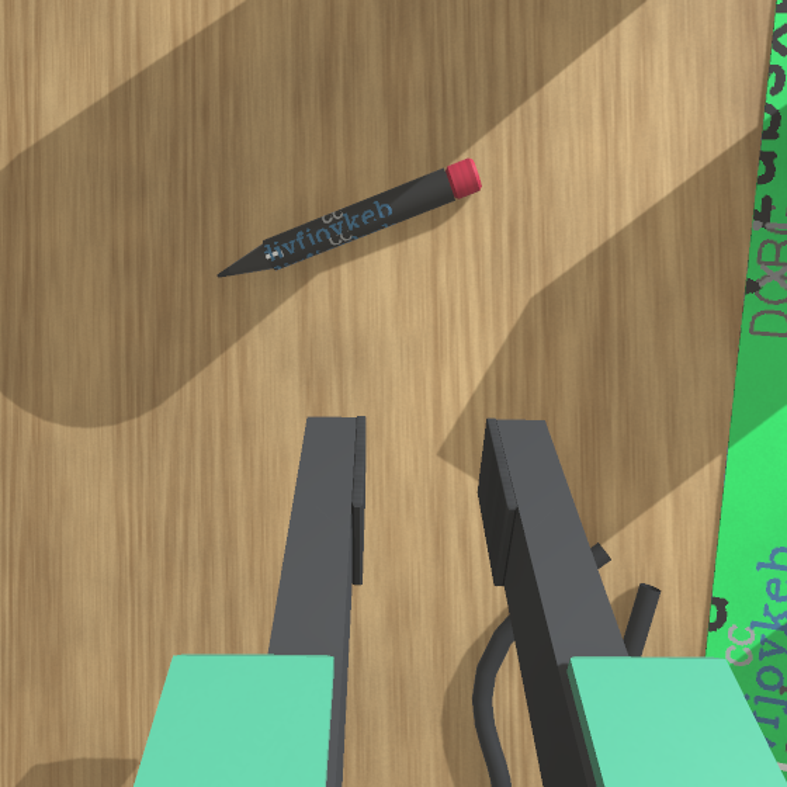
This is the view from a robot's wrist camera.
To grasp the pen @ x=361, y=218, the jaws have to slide left.
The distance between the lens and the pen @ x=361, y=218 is 19.9 centimetres.
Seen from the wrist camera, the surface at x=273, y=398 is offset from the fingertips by 4.3 centimetres to the left.
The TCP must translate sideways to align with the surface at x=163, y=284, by 8.1 centimetres to the left.
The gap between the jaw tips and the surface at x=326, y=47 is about 14.6 centimetres.
